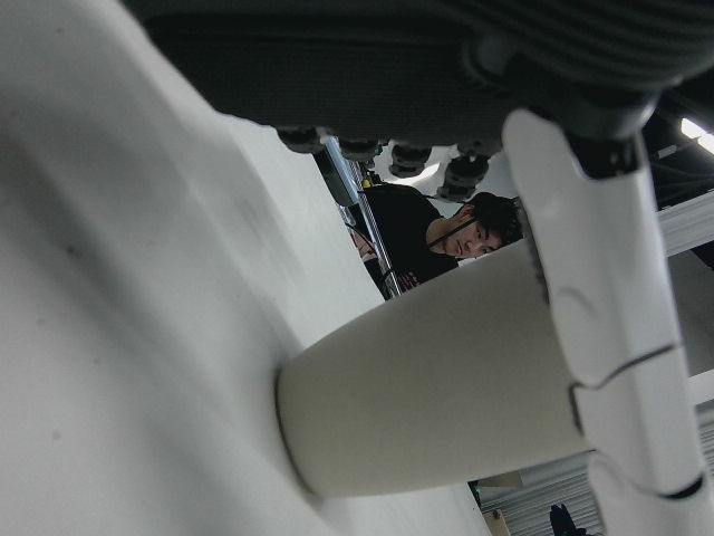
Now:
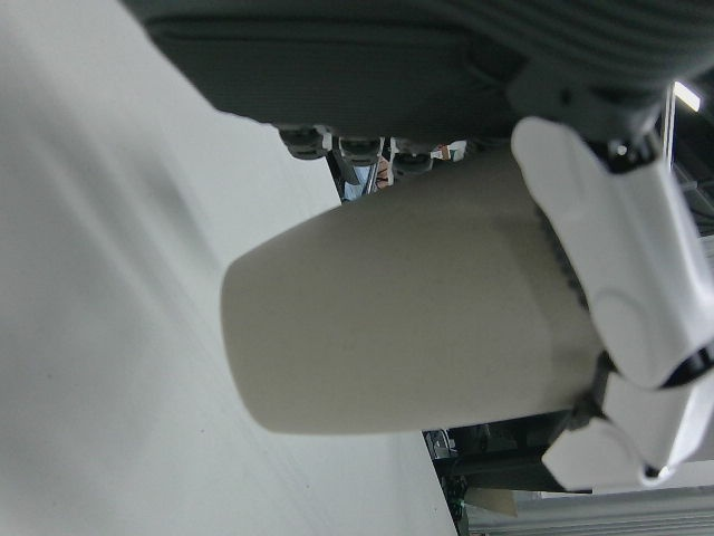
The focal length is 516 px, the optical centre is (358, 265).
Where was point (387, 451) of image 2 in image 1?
hidden
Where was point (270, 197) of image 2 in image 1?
[321, 250]
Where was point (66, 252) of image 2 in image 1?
[259, 415]
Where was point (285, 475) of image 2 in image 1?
out of view
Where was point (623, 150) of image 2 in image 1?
on the gripper
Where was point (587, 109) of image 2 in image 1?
on the gripper
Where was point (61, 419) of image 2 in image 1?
out of view
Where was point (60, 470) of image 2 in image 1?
out of view
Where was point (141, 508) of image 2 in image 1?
out of view
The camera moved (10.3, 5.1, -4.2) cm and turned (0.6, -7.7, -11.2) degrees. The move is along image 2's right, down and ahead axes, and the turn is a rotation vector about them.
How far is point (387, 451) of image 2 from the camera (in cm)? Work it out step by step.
In image 1: hidden, so can't triangulate
Estimated depth ≈ 68.2 cm
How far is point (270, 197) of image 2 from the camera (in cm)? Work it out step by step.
In image 1: (321, 250)
Lens distortion: small
Corrected for the turn = (321, 250) rotated by (-0.6, 7.7, 11.2) degrees = (393, 255)
Disparity in x = 393 - 270 = 123 px
Pixels from centre = 393 - 358 = 35 px
Depth = (focal length * move right - pixels from centre * move ahead) / disparity = (516 * 10.3 - 35 * (-4.2)) / 123 = (5314.8 - (-147)) / 123 = 5461.8 / 123 = 44.4 cm
